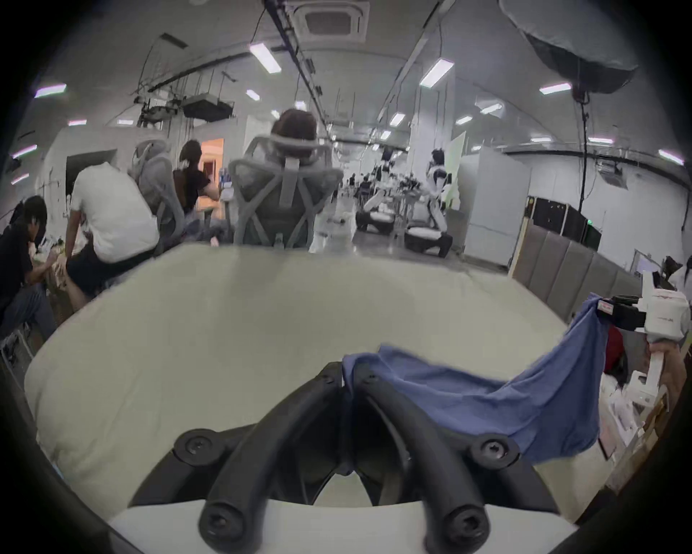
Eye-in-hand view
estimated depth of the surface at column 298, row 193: 0.87 meters
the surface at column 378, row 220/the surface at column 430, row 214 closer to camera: The surface at column 430, row 214
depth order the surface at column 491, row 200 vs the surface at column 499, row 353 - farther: The surface at column 491, row 200
